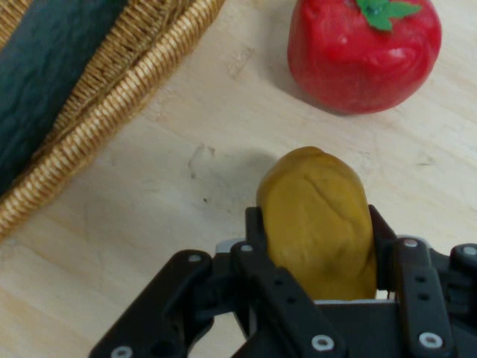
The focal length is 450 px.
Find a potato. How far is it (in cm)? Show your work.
Location: (319, 224)
Opposite edges: (267, 238), (370, 215)
Apparent size = sqrt((370 - 267)^2 + (238 - 215)^2) = 106 px
Actual size: about 4.1 cm
Depth = focal length * actual size / apparent size = 450 * 4.1 / 106 = 17.4 cm
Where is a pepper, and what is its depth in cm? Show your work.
Location: (364, 52)
Opposite edges: (288, 57), (437, 57)
Apparent size = 437 - 288 = 149 px
Actual size: about 7.5 cm
Depth = focal length * actual size / apparent size = 450 * 7.5 / 149 = 22.7 cm
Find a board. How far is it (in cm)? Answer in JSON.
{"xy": [149, 246], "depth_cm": 25.2}
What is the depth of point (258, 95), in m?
0.273
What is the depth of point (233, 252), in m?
0.143
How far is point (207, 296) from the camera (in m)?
0.138
